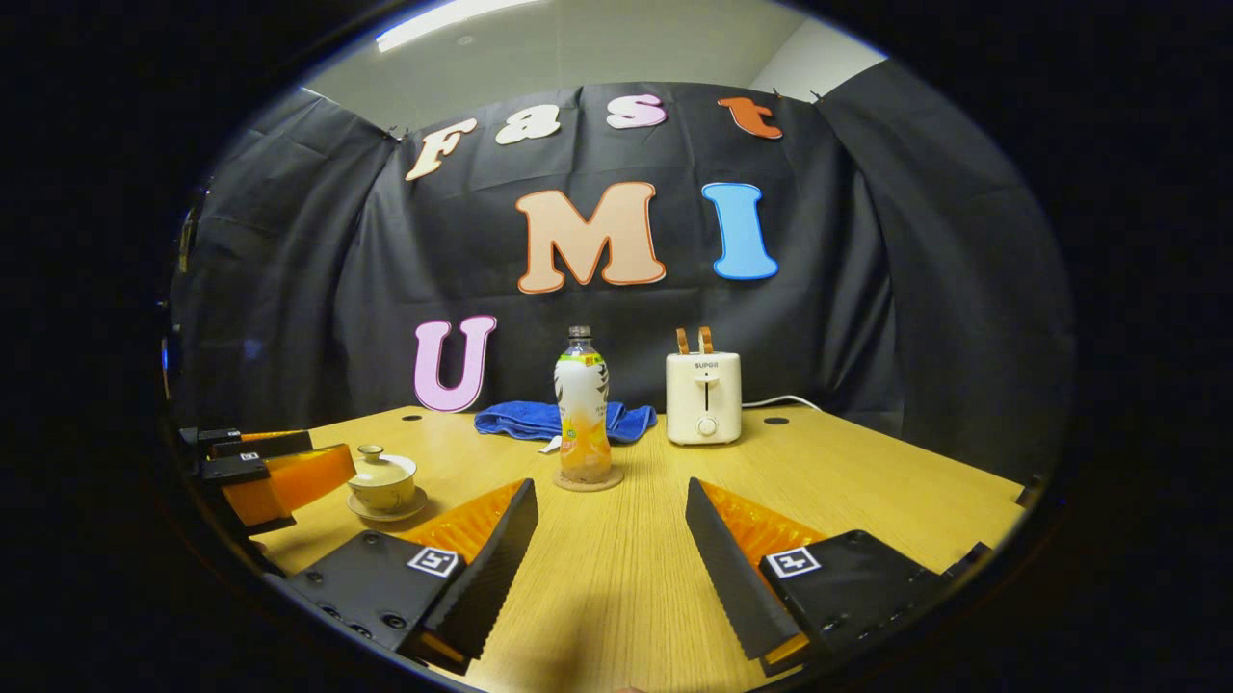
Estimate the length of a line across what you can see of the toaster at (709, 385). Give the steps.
Actual size ≈ 12.1 cm
Endpoints: (666, 385), (741, 385)
Size in pixels = 741 - 666 = 75 px
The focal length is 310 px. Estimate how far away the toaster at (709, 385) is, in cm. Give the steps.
Depth = focal length × actual size / size in pixels = 310 × 12.1 / 75 = 50.0 cm
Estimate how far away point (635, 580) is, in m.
0.171
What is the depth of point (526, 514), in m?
0.120
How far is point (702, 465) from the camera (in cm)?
39.4
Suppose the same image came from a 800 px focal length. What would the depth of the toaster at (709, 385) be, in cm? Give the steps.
Depth = focal length × actual size / size in pixels = 800 × 12.1 / 75 = 129.1 cm
